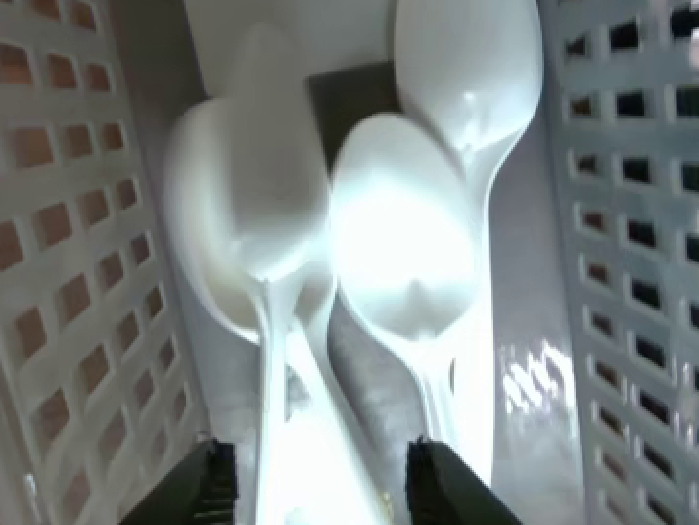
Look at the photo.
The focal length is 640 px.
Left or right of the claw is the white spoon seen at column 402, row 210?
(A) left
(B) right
(B) right
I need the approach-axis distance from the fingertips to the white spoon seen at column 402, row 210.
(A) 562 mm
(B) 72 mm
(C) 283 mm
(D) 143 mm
(B) 72 mm
